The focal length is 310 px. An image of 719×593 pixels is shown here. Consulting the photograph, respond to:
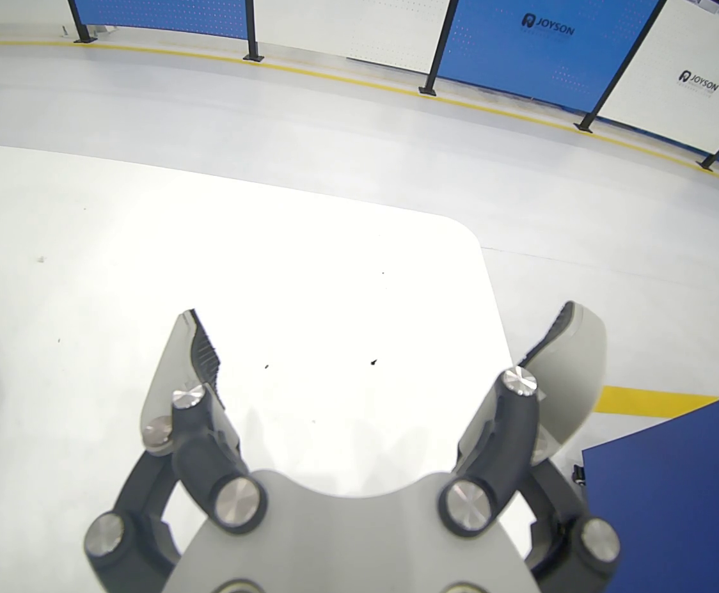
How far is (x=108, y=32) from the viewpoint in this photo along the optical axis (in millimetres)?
2329

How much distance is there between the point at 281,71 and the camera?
7.319ft

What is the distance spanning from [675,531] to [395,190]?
1.48m

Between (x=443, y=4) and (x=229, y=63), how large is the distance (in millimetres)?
1603

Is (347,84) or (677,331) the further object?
(347,84)

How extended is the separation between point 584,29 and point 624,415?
2655 mm

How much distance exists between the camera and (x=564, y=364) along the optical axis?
0.09 meters

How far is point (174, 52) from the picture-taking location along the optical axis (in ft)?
7.36

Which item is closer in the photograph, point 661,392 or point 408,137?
point 661,392

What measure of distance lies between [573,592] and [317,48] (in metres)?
2.94

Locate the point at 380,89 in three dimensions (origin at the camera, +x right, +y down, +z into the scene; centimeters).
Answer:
(15.1, -157.2, 226.8)

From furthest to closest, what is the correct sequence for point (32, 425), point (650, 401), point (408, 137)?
point (408, 137) → point (650, 401) → point (32, 425)

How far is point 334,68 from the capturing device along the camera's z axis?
2.40 m

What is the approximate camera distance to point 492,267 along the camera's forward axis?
1.31m

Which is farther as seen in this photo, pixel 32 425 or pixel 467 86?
pixel 467 86

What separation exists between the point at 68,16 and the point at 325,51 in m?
2.03

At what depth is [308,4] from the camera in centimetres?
202.1

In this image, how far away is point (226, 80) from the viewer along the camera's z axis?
2010 mm

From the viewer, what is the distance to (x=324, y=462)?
0.22 metres

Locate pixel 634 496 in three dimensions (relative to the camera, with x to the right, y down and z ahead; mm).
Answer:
(601, 440, 610)

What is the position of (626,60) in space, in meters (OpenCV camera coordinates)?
(2.057, -1.823, 2.097)

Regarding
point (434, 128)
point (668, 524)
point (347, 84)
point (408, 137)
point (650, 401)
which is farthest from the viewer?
point (347, 84)

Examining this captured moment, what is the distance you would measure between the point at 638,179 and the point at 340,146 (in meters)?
2.26
